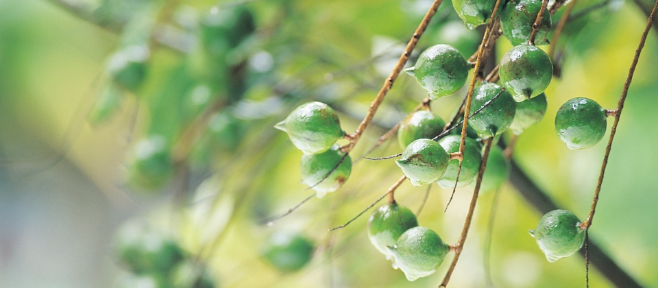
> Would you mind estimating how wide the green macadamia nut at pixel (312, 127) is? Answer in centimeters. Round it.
3
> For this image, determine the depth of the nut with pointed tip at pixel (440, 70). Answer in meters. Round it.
0.40
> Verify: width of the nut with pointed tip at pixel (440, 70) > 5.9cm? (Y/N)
N.
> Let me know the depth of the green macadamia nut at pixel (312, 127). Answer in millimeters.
413
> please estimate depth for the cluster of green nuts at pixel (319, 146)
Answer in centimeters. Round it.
42
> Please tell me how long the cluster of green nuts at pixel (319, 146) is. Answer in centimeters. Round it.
5
